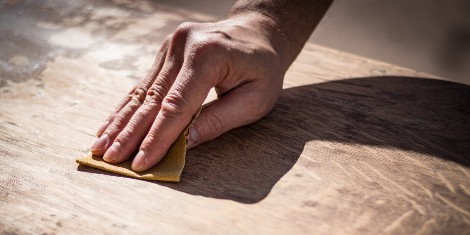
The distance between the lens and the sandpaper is 25.8 centimetres.
